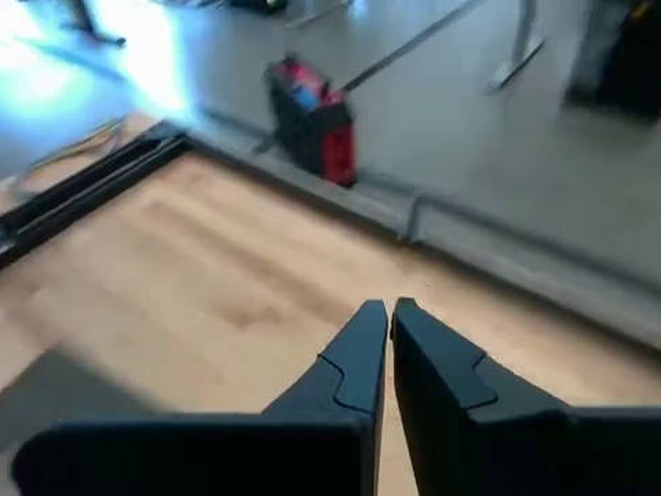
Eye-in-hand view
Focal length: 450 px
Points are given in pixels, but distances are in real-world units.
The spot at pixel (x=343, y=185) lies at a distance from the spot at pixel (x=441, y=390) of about 1.85m.
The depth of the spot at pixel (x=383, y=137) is 2.29m.
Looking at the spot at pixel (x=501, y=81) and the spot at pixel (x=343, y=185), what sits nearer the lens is the spot at pixel (x=343, y=185).
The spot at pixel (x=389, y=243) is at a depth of 0.57m.
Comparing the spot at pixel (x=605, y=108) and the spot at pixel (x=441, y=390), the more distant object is the spot at pixel (x=605, y=108).
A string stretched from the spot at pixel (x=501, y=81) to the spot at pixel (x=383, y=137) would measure 0.88m.
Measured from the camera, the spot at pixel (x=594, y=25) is 2.10m away.
